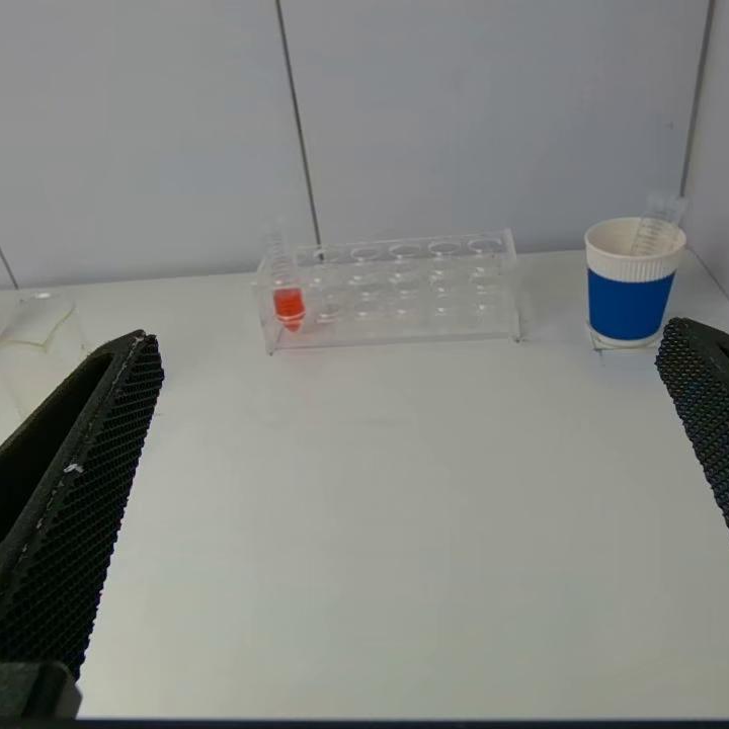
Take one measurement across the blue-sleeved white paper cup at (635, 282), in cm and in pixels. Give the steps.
Real size: about 10.9 cm
Opposite edges: (635, 217), (635, 345)
Apparent size = 345 - 217 = 128 px
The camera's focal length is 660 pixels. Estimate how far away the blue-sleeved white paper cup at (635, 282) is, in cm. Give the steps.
Depth = focal length * real size / apparent size = 660 * 10.9 / 128 = 56.2 cm
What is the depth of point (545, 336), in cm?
59.1
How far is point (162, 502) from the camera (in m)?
0.48
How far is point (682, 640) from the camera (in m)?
0.35
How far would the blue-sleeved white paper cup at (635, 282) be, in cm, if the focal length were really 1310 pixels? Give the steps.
Depth = focal length * real size / apparent size = 1310 * 10.9 / 128 = 111.6 cm
